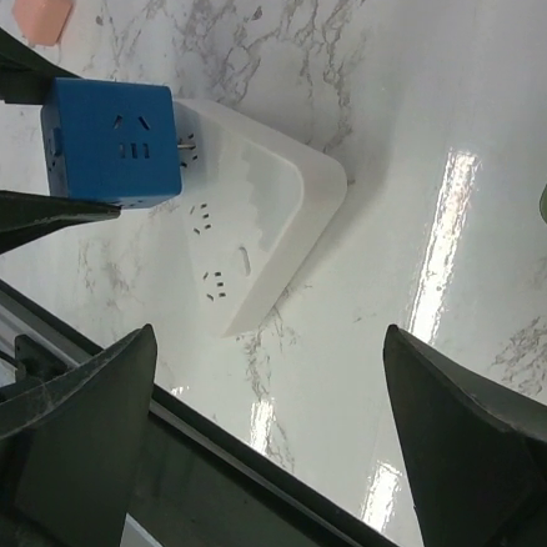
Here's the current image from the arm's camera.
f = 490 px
Prompt: Suppose the pink block at <43, 5> and a cup placed at the exact middle of the image trade positions. Which way does the pink block at <43, 5> travel, right or left?
Response: right

Prompt: Imagine walking toward the camera from a point far beyond both objects along its line of sight. Which would you reach first, the blue cube socket or the pink block at <43, 5>?
Response: the pink block

Prompt: If the only one of the pink block at <43, 5> and the blue cube socket left unmoved is the one nearest the lens, is the pink block at <43, 5> left unmoved?
Response: no

